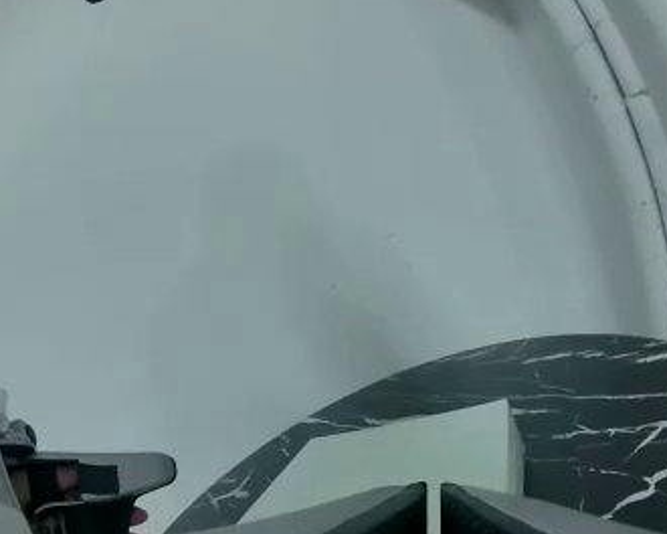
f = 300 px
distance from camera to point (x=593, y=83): 43 centimetres
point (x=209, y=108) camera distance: 70 centimetres
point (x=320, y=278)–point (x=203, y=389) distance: 34 centimetres
